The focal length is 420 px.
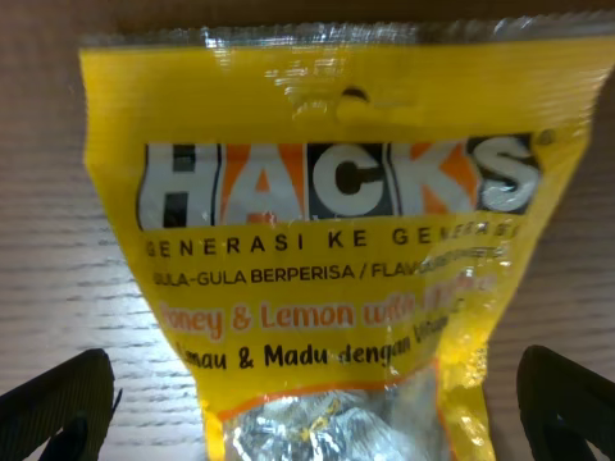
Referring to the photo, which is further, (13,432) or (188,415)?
(188,415)

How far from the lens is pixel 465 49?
0.269 ft

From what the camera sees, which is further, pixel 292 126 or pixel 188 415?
pixel 188 415

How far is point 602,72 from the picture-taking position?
0.280 feet

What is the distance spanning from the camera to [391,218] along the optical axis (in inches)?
3.37

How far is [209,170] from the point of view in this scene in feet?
0.291

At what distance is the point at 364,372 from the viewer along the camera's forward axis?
3.36 inches

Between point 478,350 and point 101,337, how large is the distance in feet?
0.370

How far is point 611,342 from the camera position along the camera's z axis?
0.436 feet

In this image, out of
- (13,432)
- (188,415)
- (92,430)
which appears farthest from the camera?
(188,415)

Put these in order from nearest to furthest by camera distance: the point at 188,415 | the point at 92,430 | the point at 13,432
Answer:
the point at 13,432 < the point at 92,430 < the point at 188,415

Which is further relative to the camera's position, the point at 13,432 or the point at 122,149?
the point at 122,149

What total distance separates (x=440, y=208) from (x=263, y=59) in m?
0.048

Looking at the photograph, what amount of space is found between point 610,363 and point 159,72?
0.159 metres

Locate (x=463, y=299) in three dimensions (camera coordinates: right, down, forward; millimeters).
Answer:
(37, 16, 98)

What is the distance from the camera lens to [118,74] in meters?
0.088

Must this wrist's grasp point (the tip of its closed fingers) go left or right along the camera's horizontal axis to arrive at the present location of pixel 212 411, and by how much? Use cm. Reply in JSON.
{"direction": "left", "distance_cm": 2.1}

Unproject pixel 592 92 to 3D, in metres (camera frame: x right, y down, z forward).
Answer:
(0.061, -0.029, 0.088)

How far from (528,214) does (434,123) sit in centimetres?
3.1

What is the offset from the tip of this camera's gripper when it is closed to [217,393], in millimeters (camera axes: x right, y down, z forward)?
(-19, 0, -8)

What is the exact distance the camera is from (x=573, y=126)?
9.1 cm

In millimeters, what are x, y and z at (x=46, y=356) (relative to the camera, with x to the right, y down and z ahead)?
(-79, 38, 126)

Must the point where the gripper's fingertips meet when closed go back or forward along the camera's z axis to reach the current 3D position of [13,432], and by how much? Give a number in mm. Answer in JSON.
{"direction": "back", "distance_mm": 28}

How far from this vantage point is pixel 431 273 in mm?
88

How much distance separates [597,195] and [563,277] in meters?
0.026

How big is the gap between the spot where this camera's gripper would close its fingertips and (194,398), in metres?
0.056
